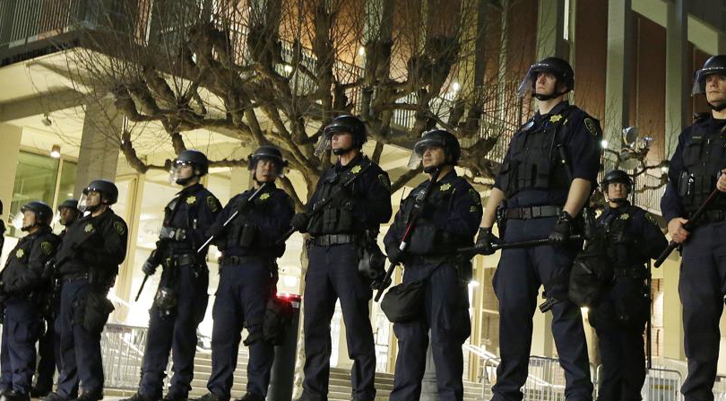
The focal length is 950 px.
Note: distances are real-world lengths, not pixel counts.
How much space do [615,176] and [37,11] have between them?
40.3 feet

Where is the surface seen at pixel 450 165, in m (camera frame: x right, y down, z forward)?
(0.62, -0.25, 6.72)

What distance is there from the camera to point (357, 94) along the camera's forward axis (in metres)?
16.8

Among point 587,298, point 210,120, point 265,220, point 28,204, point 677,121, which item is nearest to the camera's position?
point 587,298

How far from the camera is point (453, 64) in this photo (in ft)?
42.2

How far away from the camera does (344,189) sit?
6605mm

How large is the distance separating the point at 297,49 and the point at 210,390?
582 cm

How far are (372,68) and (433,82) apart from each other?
92 centimetres

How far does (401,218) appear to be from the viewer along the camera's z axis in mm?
6560

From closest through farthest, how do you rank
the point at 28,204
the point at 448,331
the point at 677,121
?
the point at 448,331, the point at 28,204, the point at 677,121

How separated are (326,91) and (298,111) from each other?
576mm

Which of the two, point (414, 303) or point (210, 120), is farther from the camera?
point (210, 120)

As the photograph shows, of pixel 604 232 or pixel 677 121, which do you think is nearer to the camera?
pixel 604 232

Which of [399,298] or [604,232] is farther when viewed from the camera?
[604,232]

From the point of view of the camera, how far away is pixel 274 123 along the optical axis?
12138 millimetres

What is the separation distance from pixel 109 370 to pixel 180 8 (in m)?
5.13

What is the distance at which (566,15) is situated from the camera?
25.9 m

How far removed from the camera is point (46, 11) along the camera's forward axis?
673 inches

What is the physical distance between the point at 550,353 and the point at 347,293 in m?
17.7

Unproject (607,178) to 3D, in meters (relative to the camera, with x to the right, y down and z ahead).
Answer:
(2.32, -0.21, 9.05)

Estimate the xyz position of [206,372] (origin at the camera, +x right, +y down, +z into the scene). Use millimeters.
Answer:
(-2643, 2909, 16060)

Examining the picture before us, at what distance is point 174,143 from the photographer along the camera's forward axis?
1257 cm

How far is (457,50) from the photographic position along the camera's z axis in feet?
41.8
